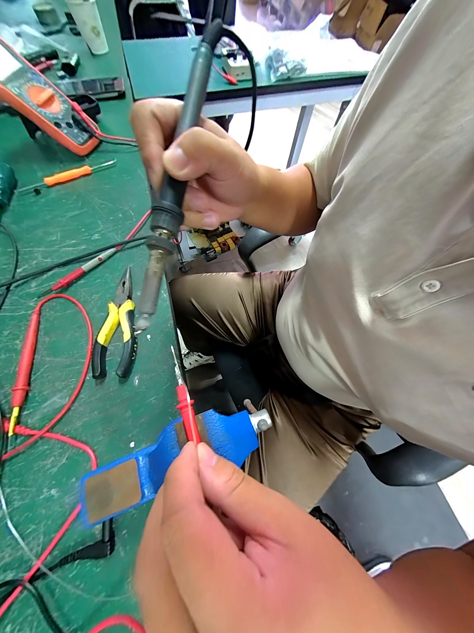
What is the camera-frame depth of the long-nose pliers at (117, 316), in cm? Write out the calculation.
Edges: (130, 266), (117, 375)
Real size parallel to the image plane ≈ 14.4 cm
Size in the image = √((130 - 117)² + (375 - 266)²) = 110 px
Focal length ≈ 210 px
Depth = focal length · real size / size in the image = 210 · 14.4 / 110 = 27.5 cm
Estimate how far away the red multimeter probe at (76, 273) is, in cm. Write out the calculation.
Edges: (43, 295), (121, 245)
Real size parallel to the image plane ≈ 13.6 cm
Size in the image = √((121 - 43)² + (295 - 245)²) = 93 px
Depth = focal length · real size / size in the image = 210 · 13.6 / 93 = 30.7 cm
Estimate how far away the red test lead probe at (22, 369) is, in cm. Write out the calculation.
Edges: (40, 306), (9, 436)
Real size parallel to the image plane ≈ 16.1 cm
Size in the image = √((40 - 9)² + (436 - 306)²) = 134 px
Depth = focal length · real size / size in the image = 210 · 16.1 / 134 = 25.2 cm
